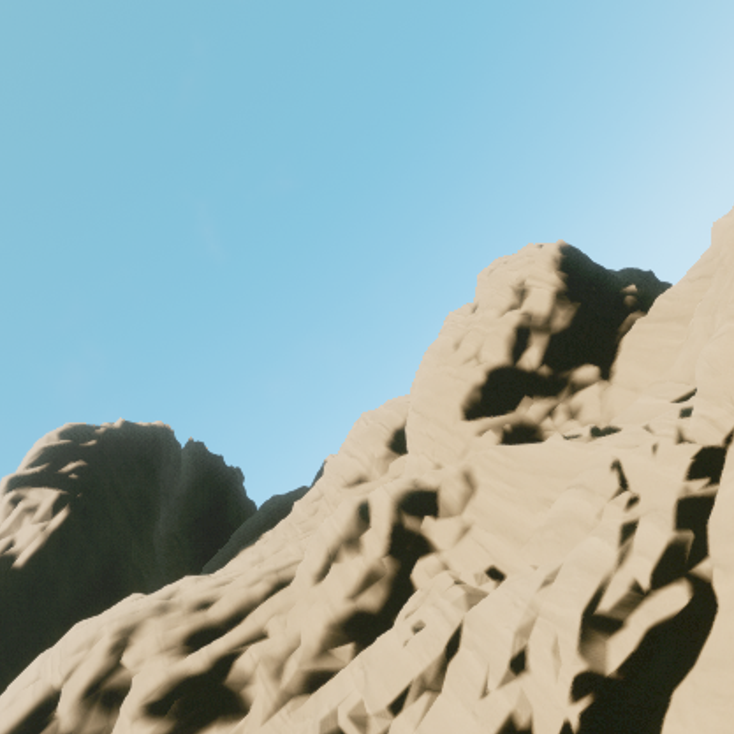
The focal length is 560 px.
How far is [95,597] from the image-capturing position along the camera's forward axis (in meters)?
43.6

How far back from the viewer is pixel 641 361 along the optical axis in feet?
83.5

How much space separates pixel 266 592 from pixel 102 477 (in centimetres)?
3287

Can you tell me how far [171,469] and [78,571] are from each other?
22.3 m

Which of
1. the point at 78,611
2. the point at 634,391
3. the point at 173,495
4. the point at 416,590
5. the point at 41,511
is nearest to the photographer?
the point at 416,590

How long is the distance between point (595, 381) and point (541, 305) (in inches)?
203

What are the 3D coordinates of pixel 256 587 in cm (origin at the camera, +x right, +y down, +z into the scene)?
(-539, 1017, 2733)

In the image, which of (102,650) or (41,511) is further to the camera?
(41,511)

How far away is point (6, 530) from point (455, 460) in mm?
40580

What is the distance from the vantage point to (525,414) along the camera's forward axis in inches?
1044

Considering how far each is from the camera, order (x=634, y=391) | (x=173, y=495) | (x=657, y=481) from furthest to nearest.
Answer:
1. (x=173, y=495)
2. (x=634, y=391)
3. (x=657, y=481)

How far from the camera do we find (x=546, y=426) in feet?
83.8

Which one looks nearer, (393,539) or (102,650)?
(393,539)

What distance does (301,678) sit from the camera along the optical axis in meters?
22.1

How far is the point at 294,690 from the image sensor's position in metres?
22.1

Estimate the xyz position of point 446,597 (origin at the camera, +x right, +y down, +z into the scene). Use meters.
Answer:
(2.44, 7.45, 19.94)

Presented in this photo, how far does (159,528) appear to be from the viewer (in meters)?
61.9

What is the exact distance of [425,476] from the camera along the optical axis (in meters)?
24.8

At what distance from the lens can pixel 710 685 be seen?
12.5 m

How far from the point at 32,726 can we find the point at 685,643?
26445mm

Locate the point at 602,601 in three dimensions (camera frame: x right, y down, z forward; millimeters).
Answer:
(5228, 5208, 14190)

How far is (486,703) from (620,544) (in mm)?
5270

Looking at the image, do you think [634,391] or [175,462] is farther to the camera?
[175,462]
